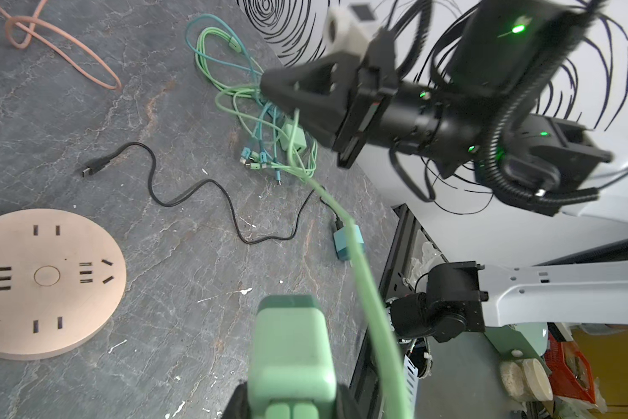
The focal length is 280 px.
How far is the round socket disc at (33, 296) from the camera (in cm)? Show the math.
True size ≈ 10.1 cm
Opposite edges: (22, 210), (42, 358)
Apparent size = sqrt((42 - 22)^2 + (358 - 210)^2) = 149 px
Distance from the camera = focal length * true size / apparent size = 280 * 10.1 / 149 = 19.0 cm
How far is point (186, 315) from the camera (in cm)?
28.1
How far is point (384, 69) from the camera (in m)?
0.211
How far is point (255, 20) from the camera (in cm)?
62.0
